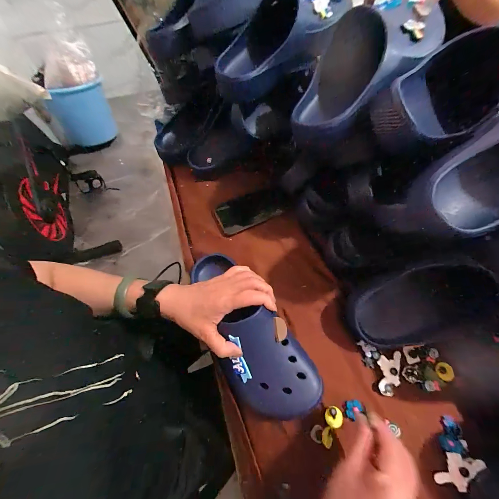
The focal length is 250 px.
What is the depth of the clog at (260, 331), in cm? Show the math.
Opposite edges: (197, 260), (304, 416)
Real span ~ 26.4 cm
Span in the image = sqrt((304 - 197)**2 + (416 - 260)**2) = 189 px
Distance = focal length * real span / span in the image = 250 * 26.4 / 189 = 34.9 cm
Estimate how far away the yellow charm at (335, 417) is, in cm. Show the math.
Opposite edges: (333, 406), (333, 429)
Real span ~ 3.2 cm
Span in the image = 429 - 406 = 23 px
Distance = focal length * real span / span in the image = 250 * 3.2 / 23 = 34.8 cm
